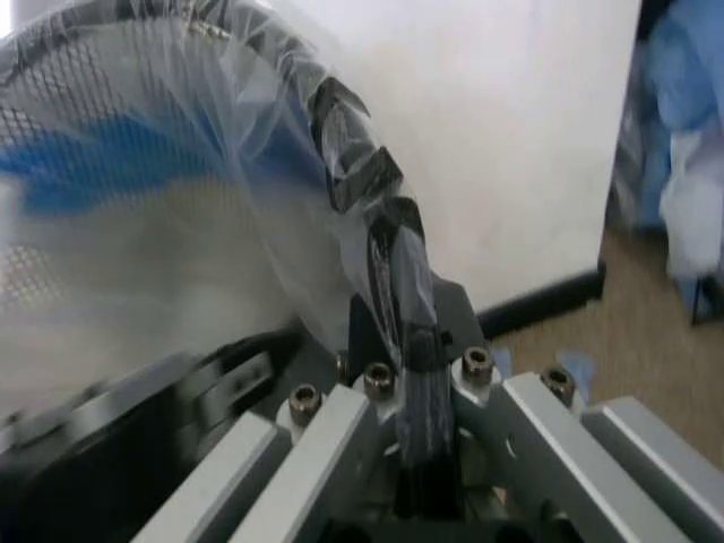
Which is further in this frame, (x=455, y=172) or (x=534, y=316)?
(x=534, y=316)

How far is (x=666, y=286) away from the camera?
1.840 ft

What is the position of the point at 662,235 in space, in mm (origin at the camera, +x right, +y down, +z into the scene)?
(509, -43, 608)

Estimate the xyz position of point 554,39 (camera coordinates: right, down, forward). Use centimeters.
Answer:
(21.5, -18.9, 39.8)

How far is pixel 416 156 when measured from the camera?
0.437 metres

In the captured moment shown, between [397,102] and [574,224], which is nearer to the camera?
[397,102]

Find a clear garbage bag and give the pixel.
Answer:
[171,227]

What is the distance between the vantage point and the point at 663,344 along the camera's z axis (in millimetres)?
522

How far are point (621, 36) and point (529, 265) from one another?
23.6 cm

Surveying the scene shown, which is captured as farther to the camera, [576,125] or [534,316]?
[534,316]

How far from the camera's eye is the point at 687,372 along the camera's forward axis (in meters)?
0.494

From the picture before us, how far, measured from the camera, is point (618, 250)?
0.618 metres

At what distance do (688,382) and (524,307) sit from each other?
0.214 metres

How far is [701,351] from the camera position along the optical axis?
49.9 centimetres

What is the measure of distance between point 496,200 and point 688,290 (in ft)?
1.039

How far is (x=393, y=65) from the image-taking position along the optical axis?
0.386m

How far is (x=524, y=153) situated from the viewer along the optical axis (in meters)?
0.456

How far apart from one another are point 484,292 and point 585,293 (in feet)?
0.558
